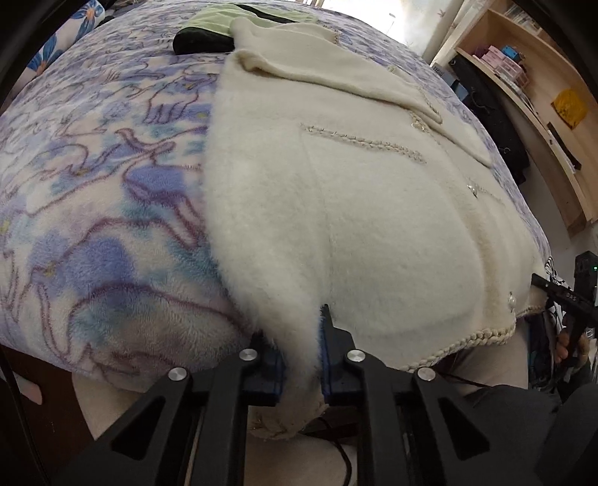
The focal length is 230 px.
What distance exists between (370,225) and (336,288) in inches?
1.91

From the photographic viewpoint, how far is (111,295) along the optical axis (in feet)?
0.269

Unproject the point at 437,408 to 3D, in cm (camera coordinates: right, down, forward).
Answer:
(4.3, 4.7, 4.9)

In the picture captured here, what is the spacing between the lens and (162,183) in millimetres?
115

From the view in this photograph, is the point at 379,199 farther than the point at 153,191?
Yes

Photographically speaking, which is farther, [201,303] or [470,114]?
[470,114]

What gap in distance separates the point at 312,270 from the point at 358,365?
52mm

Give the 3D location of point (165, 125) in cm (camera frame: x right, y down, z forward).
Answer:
(-11.6, -11.2, 15.4)

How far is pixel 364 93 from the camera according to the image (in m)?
0.270

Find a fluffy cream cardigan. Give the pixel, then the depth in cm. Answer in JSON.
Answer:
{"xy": [355, 209], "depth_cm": 14.3}

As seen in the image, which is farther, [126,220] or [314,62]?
[314,62]

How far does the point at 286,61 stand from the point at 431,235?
0.295m

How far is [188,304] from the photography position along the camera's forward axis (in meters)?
0.094

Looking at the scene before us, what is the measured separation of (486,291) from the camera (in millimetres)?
159

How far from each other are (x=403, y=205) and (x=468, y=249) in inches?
3.08

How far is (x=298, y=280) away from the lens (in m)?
0.103

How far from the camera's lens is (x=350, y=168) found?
0.536ft

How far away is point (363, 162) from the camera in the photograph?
173mm

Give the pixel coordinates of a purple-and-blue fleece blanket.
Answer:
(93,186)
